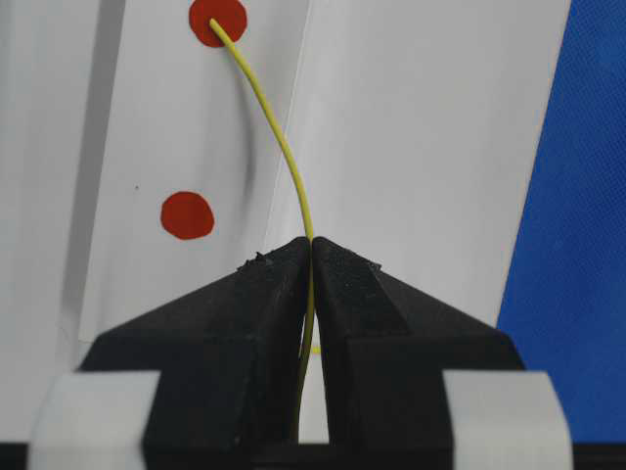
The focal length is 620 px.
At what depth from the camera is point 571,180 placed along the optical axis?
8.70 inches

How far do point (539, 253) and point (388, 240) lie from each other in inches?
2.22

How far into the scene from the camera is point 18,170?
0.21m

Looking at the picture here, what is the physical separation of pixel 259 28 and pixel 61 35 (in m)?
0.06

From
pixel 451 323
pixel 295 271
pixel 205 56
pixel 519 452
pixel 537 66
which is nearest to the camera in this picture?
pixel 519 452

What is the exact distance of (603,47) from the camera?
0.699ft

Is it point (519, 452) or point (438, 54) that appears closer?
point (519, 452)

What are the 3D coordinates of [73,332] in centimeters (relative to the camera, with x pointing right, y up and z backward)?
(-8.0, -3.5, -21.7)

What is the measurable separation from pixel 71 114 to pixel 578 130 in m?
0.17

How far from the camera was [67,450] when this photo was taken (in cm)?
6.2

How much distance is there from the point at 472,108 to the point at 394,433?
0.17m

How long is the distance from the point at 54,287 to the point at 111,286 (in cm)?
2.9

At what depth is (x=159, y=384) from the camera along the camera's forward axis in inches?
2.69

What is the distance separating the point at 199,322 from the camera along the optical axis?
0.274 feet

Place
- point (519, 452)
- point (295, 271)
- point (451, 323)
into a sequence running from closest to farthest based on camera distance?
point (519, 452)
point (451, 323)
point (295, 271)

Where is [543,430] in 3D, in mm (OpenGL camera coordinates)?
(25, -20, -64)

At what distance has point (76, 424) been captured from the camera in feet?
0.21

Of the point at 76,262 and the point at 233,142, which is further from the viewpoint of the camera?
the point at 76,262

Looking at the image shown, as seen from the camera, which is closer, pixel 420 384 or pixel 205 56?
pixel 420 384

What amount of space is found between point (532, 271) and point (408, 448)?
18.0cm

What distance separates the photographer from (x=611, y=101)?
8.52 inches

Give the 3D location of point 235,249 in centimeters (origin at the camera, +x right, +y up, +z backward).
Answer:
(-2.1, -0.6, -19.8)

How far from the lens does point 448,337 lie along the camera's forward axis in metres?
0.08
